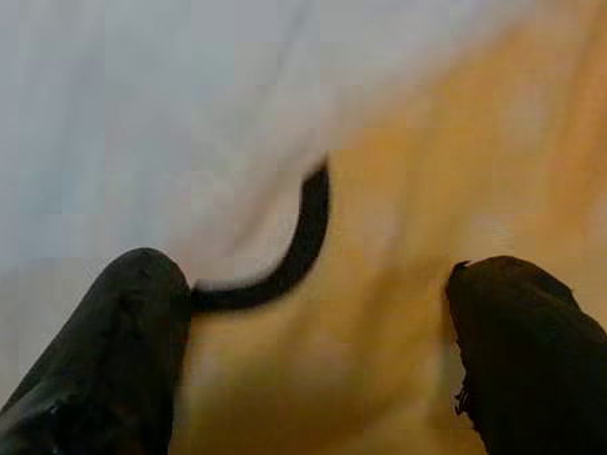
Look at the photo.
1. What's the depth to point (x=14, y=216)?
About 10.3 cm from the camera.
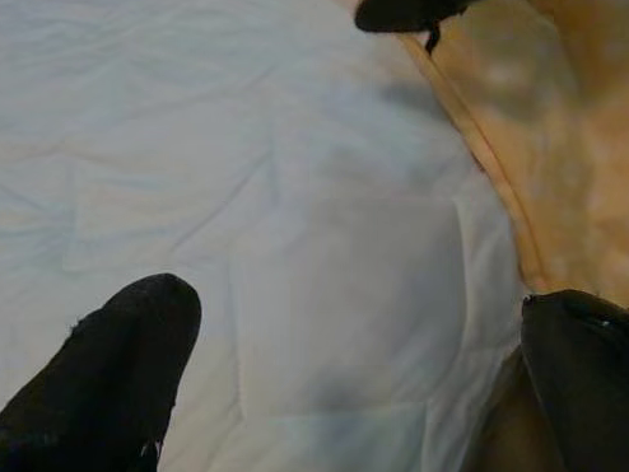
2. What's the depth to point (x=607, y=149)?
About 29.4 cm from the camera.
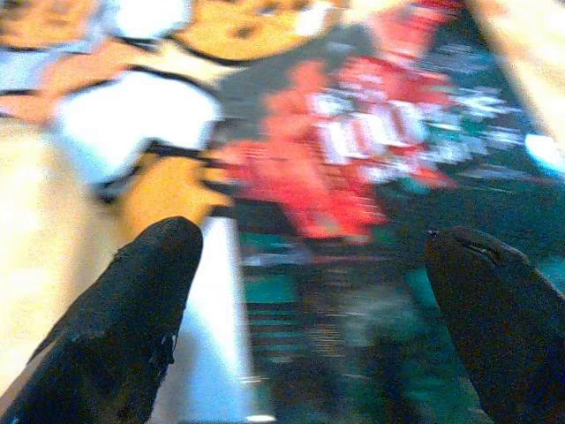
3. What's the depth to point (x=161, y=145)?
About 21.1 cm from the camera.
